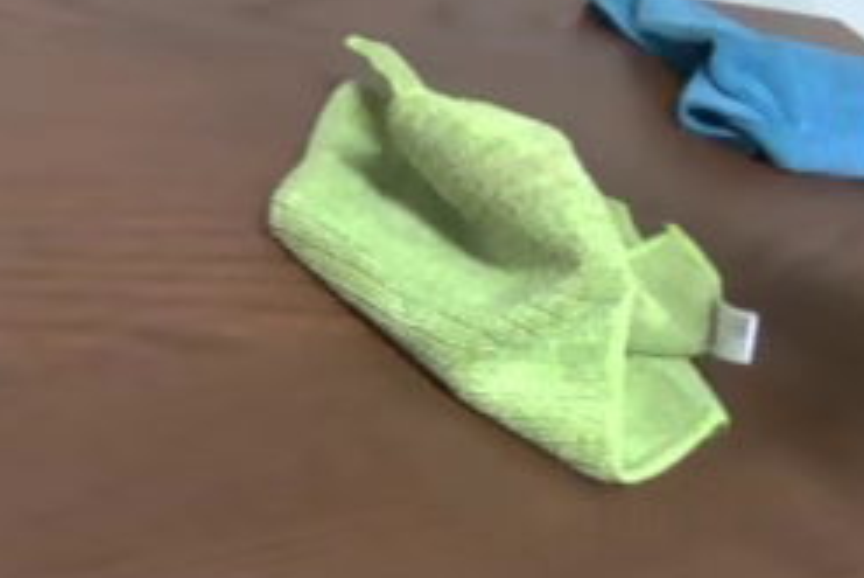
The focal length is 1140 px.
To place the small white tag at 736,320 at the cloth at 442,211, which direction across the image would it travel, left or right?
Options: left | right
=> left
If the fingers spread to 6 in, is the cloth at 442,211 narrow enough for them?
Options: No | Yes
=> Yes
With respect to the small white tag at 736,320, does the cloth at 442,211 appear down or up in the frame?
Options: up | down
=> up
